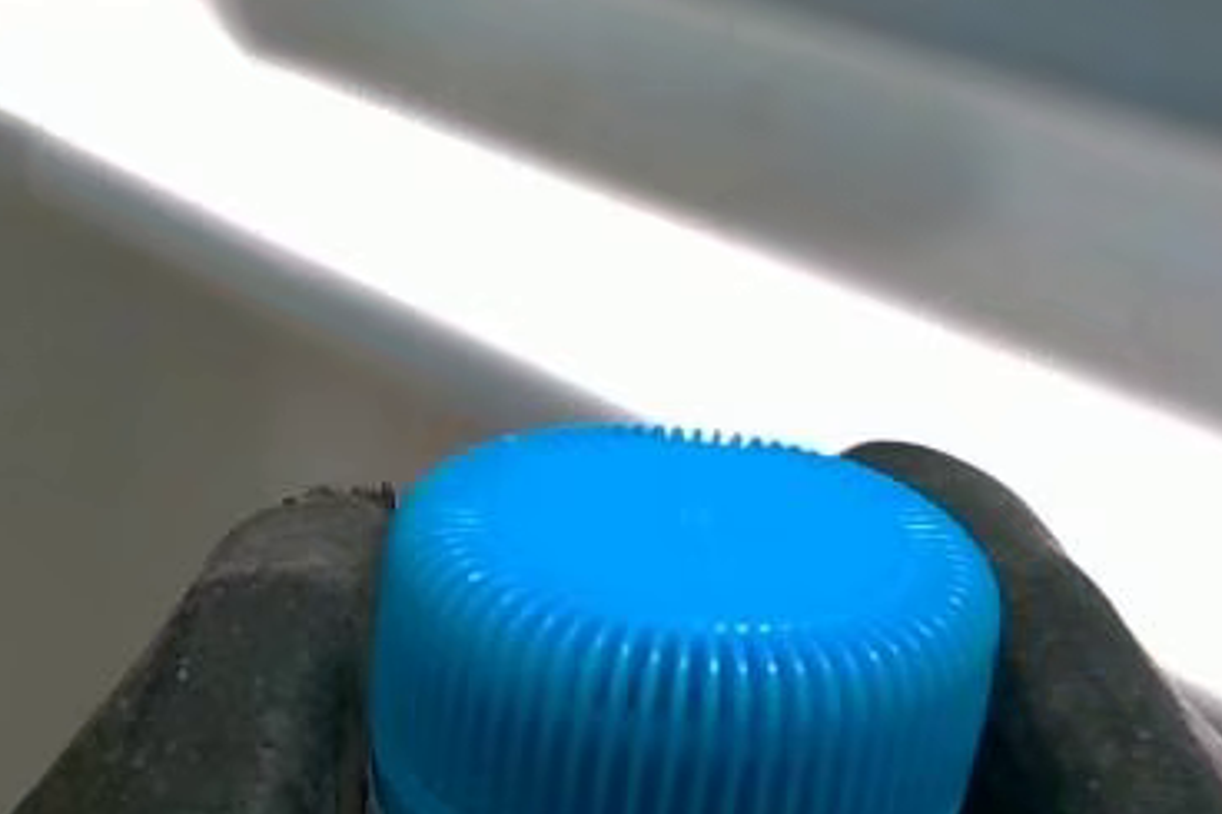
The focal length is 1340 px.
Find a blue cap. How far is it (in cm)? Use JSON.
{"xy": [689, 669], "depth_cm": 5.9}
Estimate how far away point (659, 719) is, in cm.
5.8
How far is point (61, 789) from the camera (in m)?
0.063
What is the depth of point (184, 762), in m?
0.061
